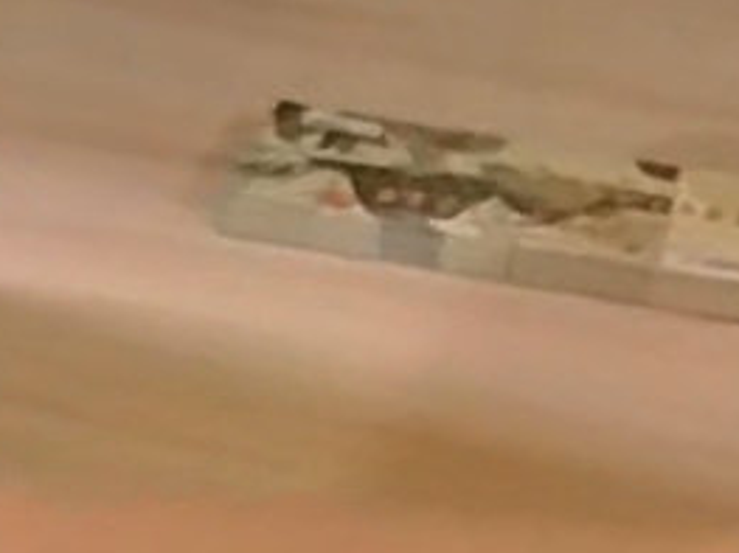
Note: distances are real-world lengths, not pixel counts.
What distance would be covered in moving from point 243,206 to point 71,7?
27.3 centimetres

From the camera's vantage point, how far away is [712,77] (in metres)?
1.075

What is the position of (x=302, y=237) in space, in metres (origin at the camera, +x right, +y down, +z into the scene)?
(-0.031, -0.018, 0.912)

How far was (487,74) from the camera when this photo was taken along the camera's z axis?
1.057 meters

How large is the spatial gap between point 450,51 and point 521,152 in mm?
147

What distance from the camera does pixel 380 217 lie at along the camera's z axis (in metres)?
0.911

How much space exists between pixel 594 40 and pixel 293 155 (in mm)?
235

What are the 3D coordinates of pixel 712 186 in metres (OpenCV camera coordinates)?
(0.161, -0.042, 0.934)

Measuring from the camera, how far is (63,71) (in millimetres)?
1067

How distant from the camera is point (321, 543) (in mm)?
301

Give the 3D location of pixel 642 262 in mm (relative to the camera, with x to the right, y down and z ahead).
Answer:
(121, -6, 885)

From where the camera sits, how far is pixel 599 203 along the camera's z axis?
91.4cm

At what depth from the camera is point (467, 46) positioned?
1.087 m

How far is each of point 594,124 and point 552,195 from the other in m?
0.134

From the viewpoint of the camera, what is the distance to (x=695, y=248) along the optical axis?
2.964 feet

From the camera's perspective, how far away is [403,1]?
1132mm
